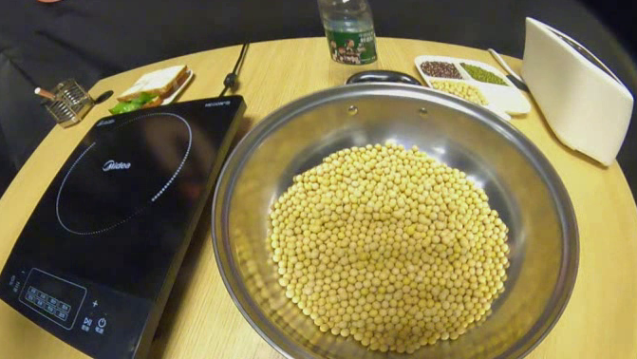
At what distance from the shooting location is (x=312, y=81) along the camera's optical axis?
456 millimetres

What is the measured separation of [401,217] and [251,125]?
23.1 cm

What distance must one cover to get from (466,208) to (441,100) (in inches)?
4.12

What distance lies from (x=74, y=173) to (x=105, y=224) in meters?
0.13

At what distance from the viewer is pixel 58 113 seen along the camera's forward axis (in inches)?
17.83

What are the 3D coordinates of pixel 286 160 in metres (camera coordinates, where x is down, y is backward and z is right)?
(-0.019, -0.265, -0.027)

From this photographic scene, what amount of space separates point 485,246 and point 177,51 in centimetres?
75.4

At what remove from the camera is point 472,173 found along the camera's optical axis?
260 mm

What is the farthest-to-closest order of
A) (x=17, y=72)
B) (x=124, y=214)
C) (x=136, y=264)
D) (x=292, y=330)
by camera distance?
1. (x=17, y=72)
2. (x=124, y=214)
3. (x=136, y=264)
4. (x=292, y=330)

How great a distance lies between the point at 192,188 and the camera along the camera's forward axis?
0.800ft

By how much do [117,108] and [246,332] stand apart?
439mm

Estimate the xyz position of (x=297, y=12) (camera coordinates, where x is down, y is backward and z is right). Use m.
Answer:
(-0.434, -0.606, -0.010)

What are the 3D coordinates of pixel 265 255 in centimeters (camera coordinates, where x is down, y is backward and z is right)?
(6.4, -21.8, -3.9)

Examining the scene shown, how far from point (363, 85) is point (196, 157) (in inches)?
6.80

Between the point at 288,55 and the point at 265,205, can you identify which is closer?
the point at 265,205

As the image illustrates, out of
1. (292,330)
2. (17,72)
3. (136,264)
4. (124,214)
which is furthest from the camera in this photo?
(17,72)

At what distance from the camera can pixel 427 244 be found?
0.736 ft

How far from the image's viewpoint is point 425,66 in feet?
1.45

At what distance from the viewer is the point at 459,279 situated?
0.651 ft

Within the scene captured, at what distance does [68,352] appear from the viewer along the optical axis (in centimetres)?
17.1

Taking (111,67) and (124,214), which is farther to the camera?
(111,67)

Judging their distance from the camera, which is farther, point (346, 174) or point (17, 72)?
point (17, 72)

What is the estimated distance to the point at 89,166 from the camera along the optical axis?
0.29 m
